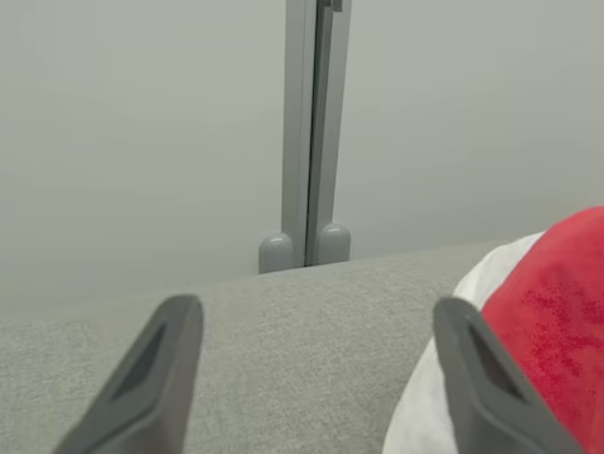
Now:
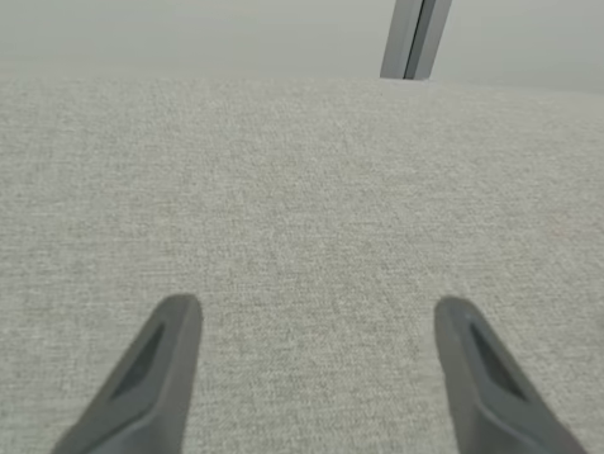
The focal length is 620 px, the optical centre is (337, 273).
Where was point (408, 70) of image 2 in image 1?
[308, 224]
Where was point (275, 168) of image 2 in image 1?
out of view
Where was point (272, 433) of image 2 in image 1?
out of view
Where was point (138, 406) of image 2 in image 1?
on the gripper
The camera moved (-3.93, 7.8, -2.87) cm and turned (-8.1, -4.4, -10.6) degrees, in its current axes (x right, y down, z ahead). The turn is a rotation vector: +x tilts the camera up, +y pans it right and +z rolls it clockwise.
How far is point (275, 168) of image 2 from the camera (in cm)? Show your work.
Same point in image 1: out of view, so can't triangulate
Estimated depth ~ 25.9 cm
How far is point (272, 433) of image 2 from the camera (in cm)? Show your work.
Same point in image 1: out of view, so can't triangulate
Estimated depth ~ 16.0 cm
